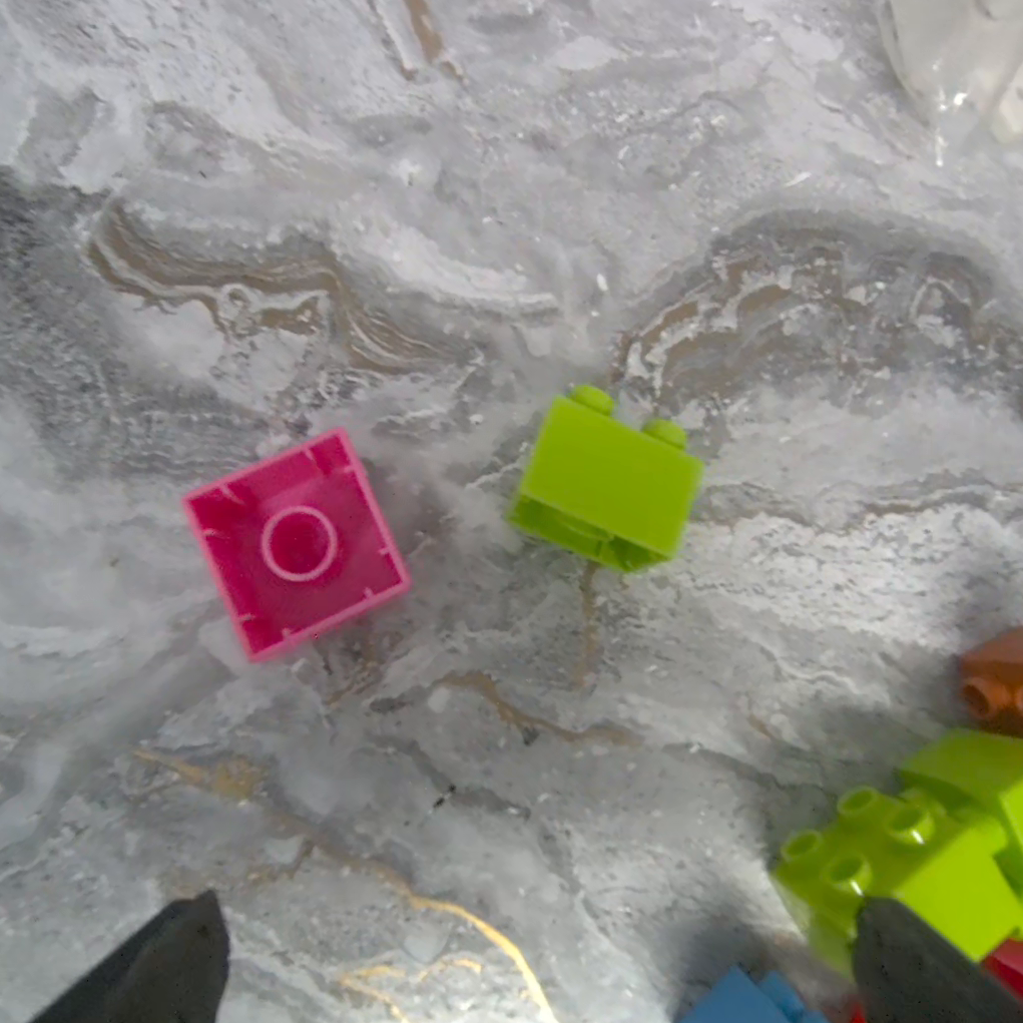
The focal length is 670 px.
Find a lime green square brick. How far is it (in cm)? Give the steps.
Location: (608, 486)
Edge pixels: (533, 450), (689, 511)
Size in the image = sqrt((689 - 533)**2 + (511 - 450)**2) = 168 px
Real size ~ 3.1 cm
Distance from the camera = focal length * real size / size in the image = 670 * 3.1 / 168 = 12.4 cm
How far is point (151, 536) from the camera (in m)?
0.143
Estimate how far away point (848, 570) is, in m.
0.165
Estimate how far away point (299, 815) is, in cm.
14.1
